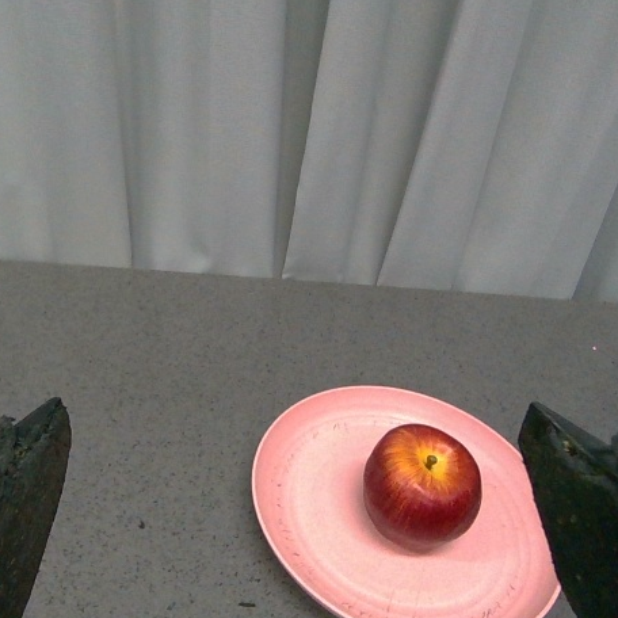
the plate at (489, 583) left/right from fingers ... 6 inches right
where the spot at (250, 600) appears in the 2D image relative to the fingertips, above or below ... below
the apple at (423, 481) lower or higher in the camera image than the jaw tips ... lower
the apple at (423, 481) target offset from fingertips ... 4 inches right, then 8 inches down, then 7 inches forward
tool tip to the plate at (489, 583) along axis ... 6 inches
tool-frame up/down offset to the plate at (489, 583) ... 11 inches down
